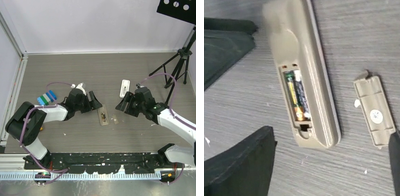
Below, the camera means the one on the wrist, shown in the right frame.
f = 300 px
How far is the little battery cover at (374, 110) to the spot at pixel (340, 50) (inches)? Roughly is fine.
2 in

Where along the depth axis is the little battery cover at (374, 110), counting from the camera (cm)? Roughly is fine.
23 cm

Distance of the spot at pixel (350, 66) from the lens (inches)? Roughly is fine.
9 in

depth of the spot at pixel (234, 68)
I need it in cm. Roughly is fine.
35 cm

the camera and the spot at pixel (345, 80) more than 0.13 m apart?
yep

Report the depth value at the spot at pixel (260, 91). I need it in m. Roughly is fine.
0.32 m

